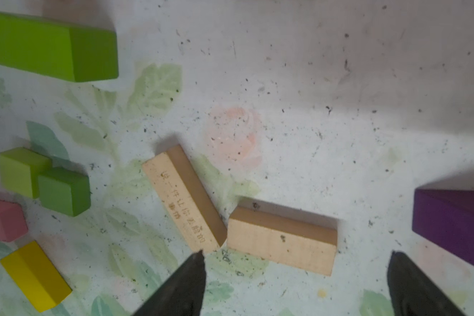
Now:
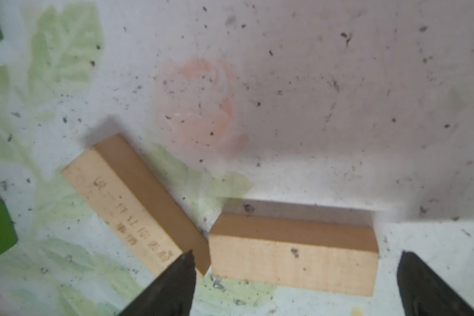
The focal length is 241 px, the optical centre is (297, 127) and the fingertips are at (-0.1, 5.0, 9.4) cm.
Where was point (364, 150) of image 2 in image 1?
[334, 178]
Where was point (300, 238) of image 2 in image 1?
[287, 229]
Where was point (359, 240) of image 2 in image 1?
[326, 236]
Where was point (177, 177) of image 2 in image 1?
[211, 177]
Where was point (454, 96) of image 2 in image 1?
[392, 153]
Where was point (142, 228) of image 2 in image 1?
[185, 208]
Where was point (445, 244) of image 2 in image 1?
[384, 248]
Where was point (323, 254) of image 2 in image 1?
[301, 242]
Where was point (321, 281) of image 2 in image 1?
[298, 260]
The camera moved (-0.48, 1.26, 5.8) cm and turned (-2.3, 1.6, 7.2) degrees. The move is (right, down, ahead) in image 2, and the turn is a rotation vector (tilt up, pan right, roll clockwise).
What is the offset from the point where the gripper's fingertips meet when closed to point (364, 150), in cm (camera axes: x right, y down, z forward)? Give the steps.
Same point in image 1: (334, 178)
Lens distortion: small
Corrected for the turn = (334, 178) rotated by (2.3, -1.6, -7.2) degrees = (332, 163)
Disparity in x = 332 - 364 = -32 px
Pixels from centre = 332 - 297 = 35 px
Depth = (focal length * move right - pixels from centre * move ahead) / disparity = (241 * (-0.48) - 35 * 5.8) / (-32) = (-115.68 - 203) / (-32) = -318.68 / (-32) = 10.0 cm
Right of the camera = (x - centre x) * depth / focal length = (364 - 297) * 10.0 / 241 = 2.8 cm
Down from the camera = (y - centre y) * depth / focal length = (150 - 127) * 10.0 / 241 = 1.0 cm
Offset = (right, down, depth) - fingertips = (2.8, 1.0, 10.0) - (-0.1, 5.0, 9.4) = (2.9, -4.0, 0.6) cm
Between the fingers? no
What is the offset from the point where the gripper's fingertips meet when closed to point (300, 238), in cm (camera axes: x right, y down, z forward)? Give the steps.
Same point in image 1: (287, 229)
Lens distortion: small, but non-square pixels can throw off triangulation
Depth by eye ≈ 10.7 cm
Right of the camera ≈ 0.1 cm
Down from the camera ≈ 4.5 cm
Offset = (right, down, depth) - fingertips = (0.1, 4.5, 10.7) - (-0.1, 5.0, 9.4) = (0.2, -0.5, 1.3) cm
Between the fingers? maybe
